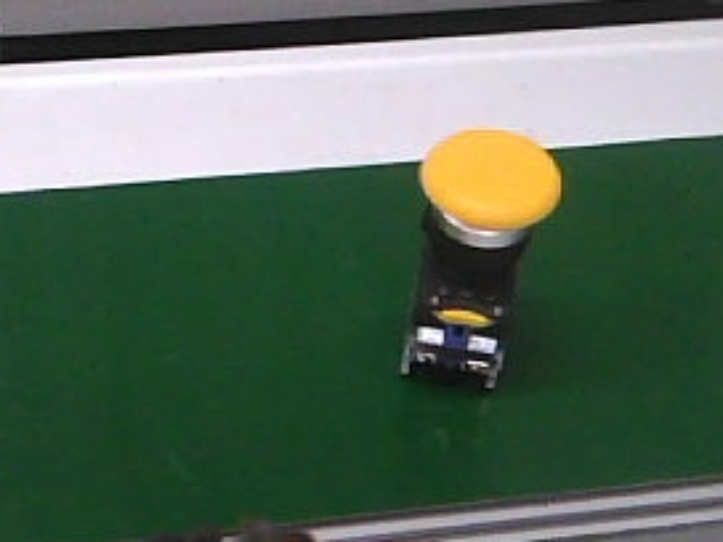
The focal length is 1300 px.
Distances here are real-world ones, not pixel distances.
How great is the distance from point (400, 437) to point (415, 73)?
278mm

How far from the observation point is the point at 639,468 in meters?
0.387

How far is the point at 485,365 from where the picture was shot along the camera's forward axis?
0.391m

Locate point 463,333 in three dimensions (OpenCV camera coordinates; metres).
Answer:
(0.029, 0.018, 0.380)

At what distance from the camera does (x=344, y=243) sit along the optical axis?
1.451ft

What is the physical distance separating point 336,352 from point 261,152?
0.188 meters

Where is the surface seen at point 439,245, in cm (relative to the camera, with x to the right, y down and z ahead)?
(2.1, -0.7, 36.0)

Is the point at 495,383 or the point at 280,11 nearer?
the point at 495,383

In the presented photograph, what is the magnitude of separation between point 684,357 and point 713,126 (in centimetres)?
22.6

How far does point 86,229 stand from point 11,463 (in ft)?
0.324

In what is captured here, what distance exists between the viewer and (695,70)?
2.119 ft

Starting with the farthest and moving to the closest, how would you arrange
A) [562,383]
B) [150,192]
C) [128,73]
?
[128,73] → [150,192] → [562,383]

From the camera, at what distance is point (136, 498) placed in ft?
1.182

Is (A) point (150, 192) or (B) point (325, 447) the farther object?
(A) point (150, 192)

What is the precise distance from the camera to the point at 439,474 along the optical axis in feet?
1.240

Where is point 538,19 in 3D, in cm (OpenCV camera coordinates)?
(8.6, -12.3, 66.1)

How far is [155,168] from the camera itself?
0.558 meters

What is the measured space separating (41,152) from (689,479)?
30.9cm

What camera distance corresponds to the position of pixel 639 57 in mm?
650

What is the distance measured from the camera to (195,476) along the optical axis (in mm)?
368

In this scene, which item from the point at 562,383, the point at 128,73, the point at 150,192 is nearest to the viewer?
the point at 562,383

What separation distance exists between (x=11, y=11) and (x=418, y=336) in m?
0.305

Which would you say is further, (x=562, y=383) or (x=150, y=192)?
(x=150, y=192)
